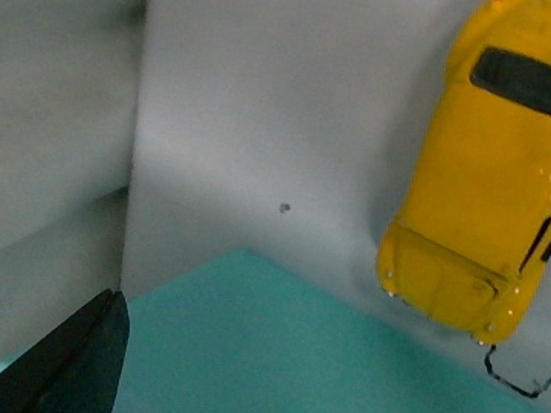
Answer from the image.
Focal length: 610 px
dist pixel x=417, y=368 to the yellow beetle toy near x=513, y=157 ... 9 cm.
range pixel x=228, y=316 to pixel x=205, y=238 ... 5 cm.
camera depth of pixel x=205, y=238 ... 25 cm.
